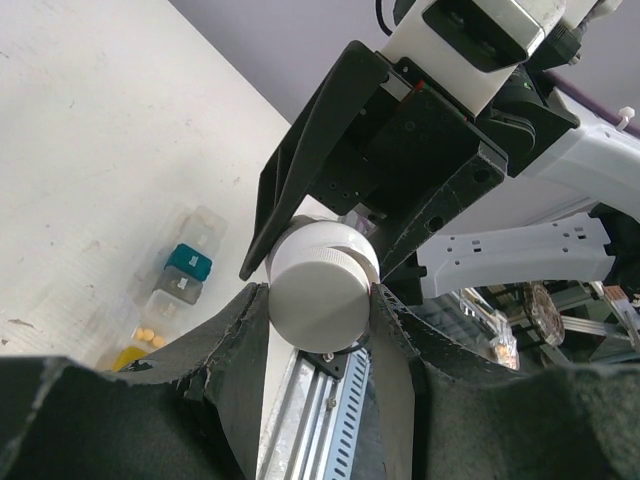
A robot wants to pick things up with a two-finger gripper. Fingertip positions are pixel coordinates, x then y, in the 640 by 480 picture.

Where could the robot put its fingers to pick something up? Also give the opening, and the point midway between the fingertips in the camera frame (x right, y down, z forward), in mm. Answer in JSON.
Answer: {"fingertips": [[142, 281], [197, 311]], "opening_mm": 60, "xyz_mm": [-143, 51, 375]}

